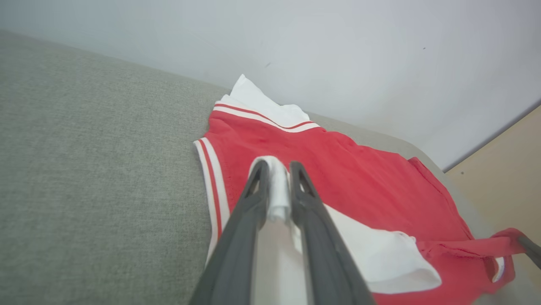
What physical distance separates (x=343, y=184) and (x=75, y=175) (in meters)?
0.245

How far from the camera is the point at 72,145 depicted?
140mm

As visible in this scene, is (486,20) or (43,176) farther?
(486,20)

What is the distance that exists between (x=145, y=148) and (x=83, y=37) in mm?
356

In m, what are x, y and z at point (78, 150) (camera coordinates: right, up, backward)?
(-0.134, -0.003, -0.139)

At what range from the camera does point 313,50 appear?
1.558 feet

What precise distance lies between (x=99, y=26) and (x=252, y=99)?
309mm

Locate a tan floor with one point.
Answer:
(507, 169)

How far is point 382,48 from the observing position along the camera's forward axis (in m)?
0.518

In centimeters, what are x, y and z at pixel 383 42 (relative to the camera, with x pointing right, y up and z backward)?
(28.2, 25.8, -50.6)

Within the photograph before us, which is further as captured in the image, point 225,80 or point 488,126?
point 488,126

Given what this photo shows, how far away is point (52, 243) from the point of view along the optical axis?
9.9 cm

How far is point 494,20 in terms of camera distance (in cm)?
53.6

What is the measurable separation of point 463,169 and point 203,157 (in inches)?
54.01

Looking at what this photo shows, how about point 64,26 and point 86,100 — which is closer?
point 86,100

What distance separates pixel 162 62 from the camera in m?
0.414

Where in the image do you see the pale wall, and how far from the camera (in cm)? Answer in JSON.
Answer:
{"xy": [338, 51], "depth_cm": 49.4}

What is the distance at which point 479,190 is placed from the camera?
97.1 centimetres

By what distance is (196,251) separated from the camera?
5.04 inches
